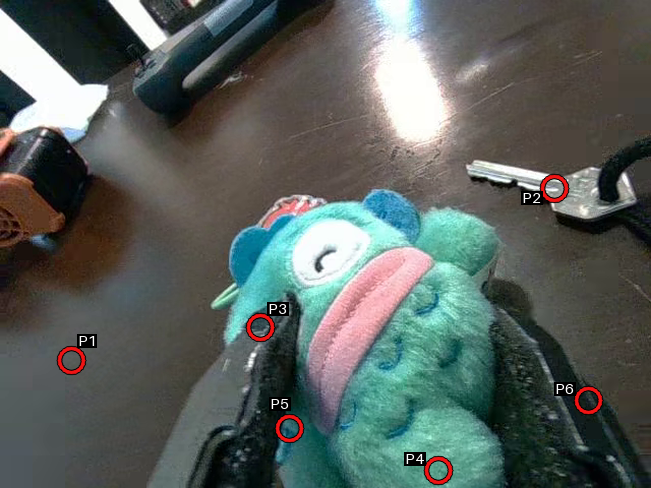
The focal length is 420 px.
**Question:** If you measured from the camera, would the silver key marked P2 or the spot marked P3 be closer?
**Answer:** The spot marked P3.

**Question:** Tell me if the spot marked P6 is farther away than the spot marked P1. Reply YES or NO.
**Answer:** NO.

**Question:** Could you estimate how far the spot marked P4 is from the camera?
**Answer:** About 7.6 centimetres.

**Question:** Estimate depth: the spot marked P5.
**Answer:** About 9.6 centimetres.

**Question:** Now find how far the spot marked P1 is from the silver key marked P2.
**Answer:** About 23.6 centimetres.

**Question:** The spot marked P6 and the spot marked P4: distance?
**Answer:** About 2.9 centimetres.

